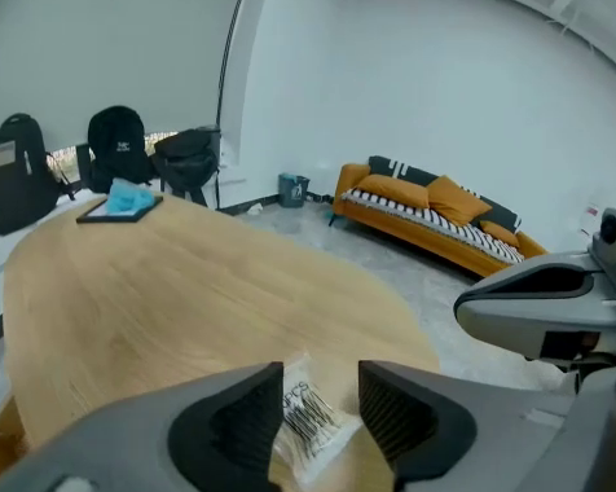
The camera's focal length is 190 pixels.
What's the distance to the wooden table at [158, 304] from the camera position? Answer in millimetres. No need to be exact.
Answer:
219
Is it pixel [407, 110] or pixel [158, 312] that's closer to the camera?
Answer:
pixel [158, 312]
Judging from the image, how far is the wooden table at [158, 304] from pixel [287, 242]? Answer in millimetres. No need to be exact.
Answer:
266
